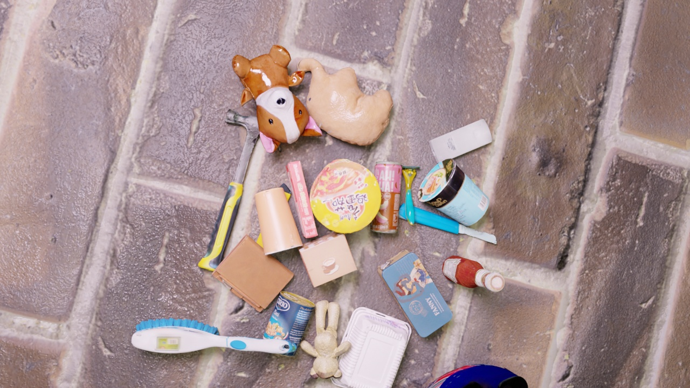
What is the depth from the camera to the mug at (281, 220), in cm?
97.9
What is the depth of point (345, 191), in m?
0.940
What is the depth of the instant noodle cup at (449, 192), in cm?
103.9
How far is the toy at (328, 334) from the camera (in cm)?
101.4
